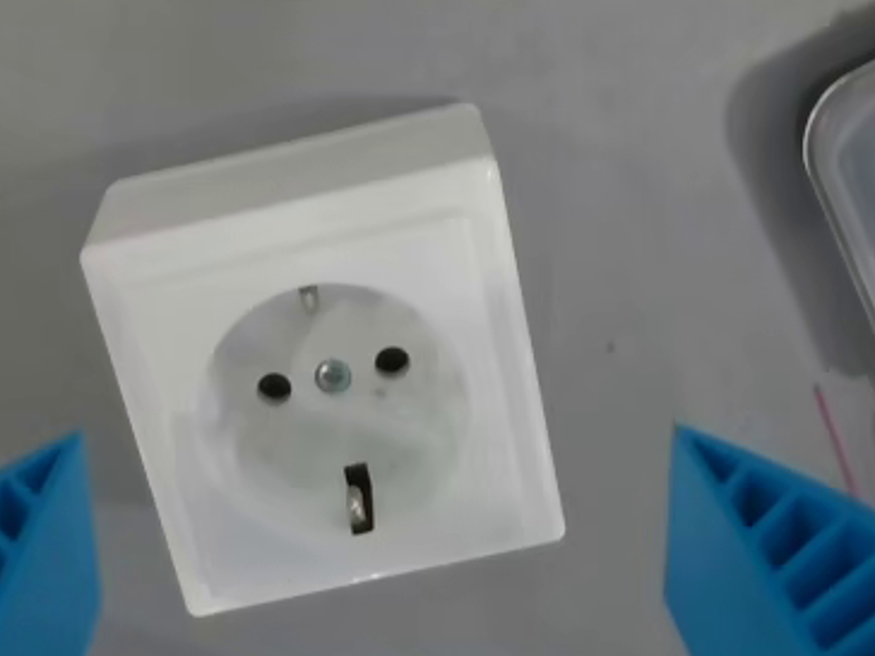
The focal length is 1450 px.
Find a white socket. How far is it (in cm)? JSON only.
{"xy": [337, 267], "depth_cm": 20.1}
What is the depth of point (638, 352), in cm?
25.8
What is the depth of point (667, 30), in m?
0.236
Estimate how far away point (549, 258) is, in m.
0.251
